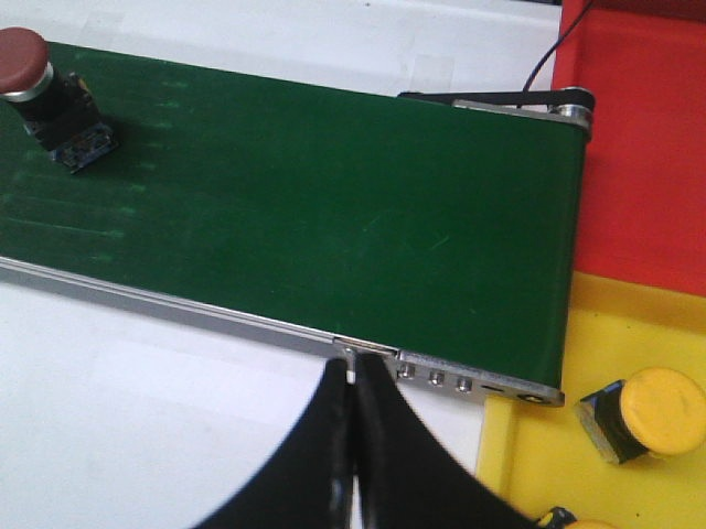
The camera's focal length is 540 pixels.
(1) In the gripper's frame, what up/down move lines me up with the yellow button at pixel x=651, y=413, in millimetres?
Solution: 81 millimetres down
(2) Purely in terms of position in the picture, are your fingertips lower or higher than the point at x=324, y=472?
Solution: Higher
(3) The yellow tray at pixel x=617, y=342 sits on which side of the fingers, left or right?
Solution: Right
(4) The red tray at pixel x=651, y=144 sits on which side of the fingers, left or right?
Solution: Right
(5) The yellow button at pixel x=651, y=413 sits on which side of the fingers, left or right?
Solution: Right
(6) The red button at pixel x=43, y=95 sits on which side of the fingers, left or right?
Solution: Left
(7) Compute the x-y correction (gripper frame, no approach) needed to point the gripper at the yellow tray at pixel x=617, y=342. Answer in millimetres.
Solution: 156 millimetres right, 95 millimetres down
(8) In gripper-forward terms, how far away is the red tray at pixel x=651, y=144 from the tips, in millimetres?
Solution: 284 millimetres
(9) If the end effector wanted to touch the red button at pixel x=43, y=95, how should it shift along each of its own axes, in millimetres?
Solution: 155 millimetres left, 48 millimetres up, 181 millimetres forward
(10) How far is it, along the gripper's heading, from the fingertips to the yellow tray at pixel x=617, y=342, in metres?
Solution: 0.192 metres
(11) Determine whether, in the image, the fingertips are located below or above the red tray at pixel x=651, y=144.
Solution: Below
